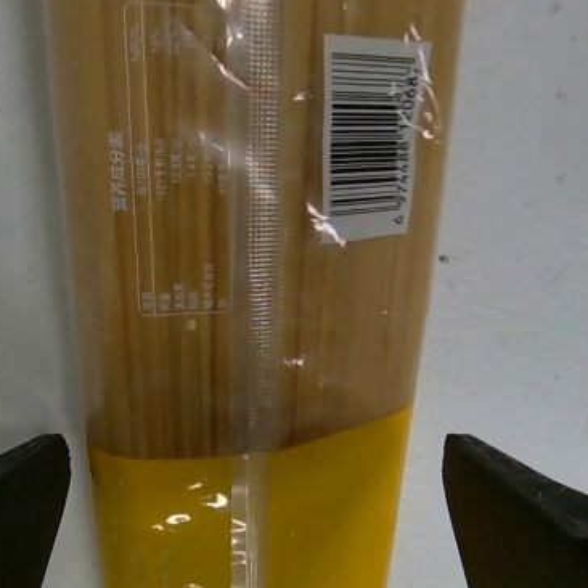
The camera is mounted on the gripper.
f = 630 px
**What is the longest measurement of the white barcode label at (376, 76)?**
3.7 cm

**How far away does the white barcode label at (376, 76) sit from the point where this was shot?**
11.9 cm

**Checking: how far is the yellow spaghetti pack at (251, 129) from my camera right now?**
11.2 cm

